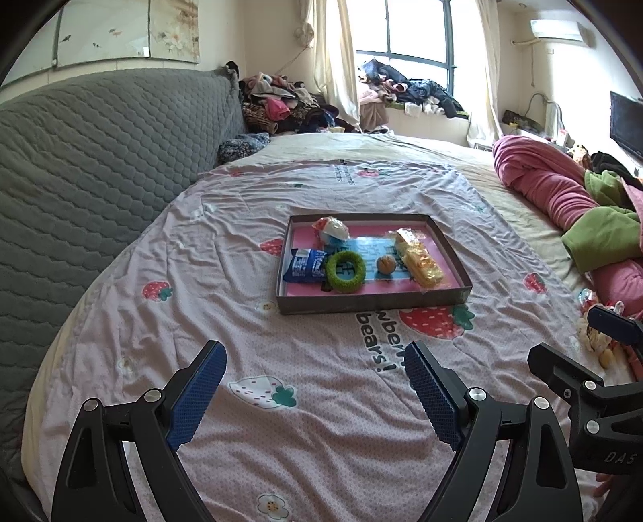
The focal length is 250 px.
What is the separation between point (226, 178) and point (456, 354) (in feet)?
2.775

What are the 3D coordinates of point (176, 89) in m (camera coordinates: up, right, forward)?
(0.826, -0.628, 0.731)

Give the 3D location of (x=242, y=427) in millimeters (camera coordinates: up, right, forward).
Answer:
(-166, -82, 224)

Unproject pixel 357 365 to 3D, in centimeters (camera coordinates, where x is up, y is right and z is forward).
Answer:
(-11.0, 4.8, 28.8)

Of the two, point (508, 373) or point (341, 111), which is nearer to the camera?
point (508, 373)

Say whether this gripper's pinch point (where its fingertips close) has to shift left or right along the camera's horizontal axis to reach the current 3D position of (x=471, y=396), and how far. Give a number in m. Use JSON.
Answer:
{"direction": "right", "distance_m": 0.054}

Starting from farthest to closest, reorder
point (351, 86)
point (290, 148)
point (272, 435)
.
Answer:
point (351, 86) > point (290, 148) > point (272, 435)

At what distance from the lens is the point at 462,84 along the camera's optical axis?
6.918 ft

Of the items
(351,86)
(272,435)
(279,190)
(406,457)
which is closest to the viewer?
(406,457)

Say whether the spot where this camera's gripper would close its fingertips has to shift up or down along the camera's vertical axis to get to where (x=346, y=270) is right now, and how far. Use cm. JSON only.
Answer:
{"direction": "up", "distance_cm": 4.3}

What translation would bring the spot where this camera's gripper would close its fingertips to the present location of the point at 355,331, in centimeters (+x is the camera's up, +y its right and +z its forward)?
(-4.4, 5.3, 20.6)

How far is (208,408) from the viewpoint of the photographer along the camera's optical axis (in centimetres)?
23.8

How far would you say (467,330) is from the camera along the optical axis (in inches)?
12.29

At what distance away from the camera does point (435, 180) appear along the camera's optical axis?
70.9cm

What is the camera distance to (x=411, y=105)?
2155mm

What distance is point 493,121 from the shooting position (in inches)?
72.36

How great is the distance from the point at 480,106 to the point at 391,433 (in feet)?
10.574

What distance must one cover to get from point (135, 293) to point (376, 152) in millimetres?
1120

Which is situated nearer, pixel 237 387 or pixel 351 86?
pixel 237 387

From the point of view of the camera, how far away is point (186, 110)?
818mm

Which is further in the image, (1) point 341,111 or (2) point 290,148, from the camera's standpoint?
(1) point 341,111

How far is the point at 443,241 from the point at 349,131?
1943mm

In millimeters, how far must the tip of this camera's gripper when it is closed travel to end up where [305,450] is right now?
163

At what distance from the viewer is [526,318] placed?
0.990ft

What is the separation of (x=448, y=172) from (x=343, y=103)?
5.772ft

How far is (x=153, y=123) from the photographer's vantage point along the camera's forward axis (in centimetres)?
62.7

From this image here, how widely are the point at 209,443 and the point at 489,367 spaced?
13.76 inches
